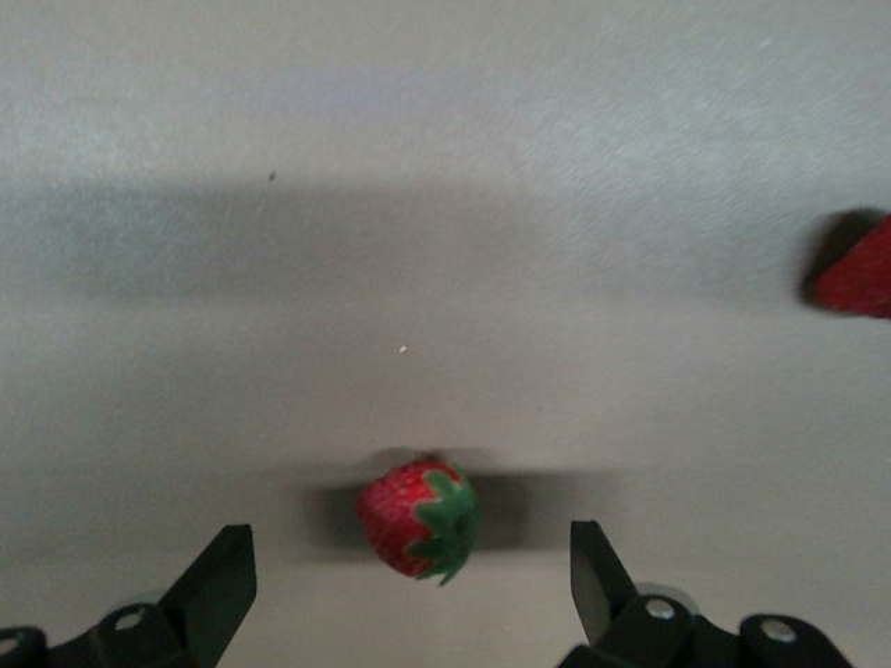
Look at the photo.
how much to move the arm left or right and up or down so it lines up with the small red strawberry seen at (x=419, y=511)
right by 0.3 cm; up by 1.4 cm

